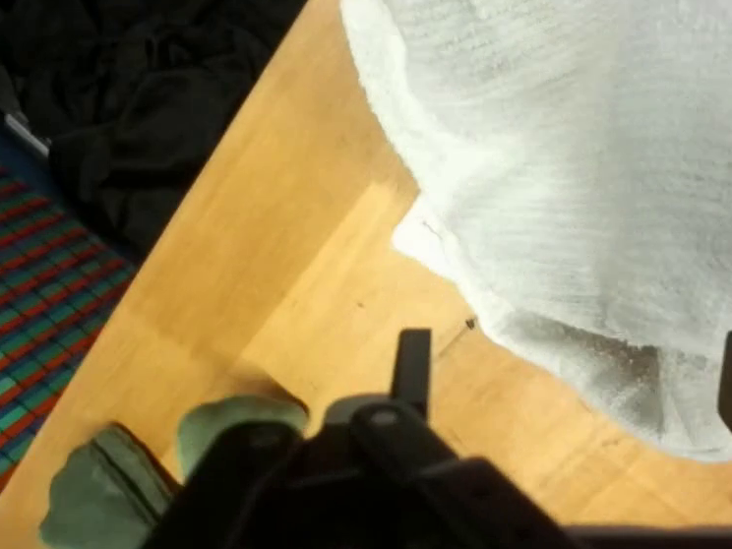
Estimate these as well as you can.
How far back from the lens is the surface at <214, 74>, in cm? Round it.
123
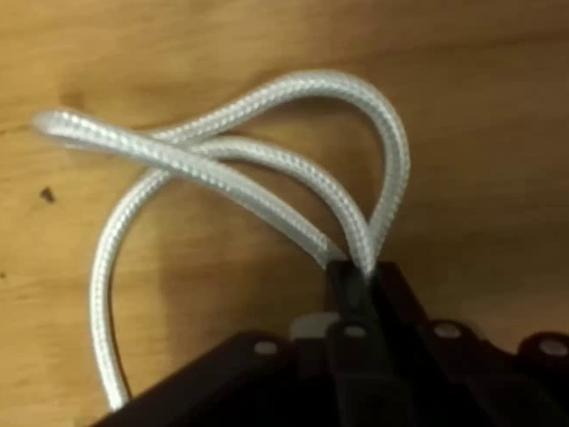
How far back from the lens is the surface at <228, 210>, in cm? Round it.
17
